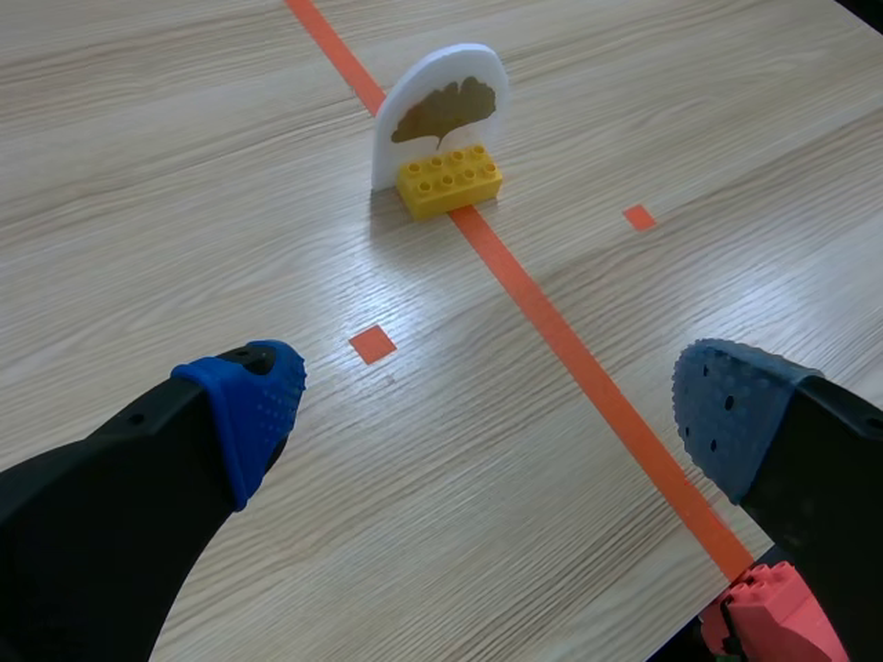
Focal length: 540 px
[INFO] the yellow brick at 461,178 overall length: 3 in
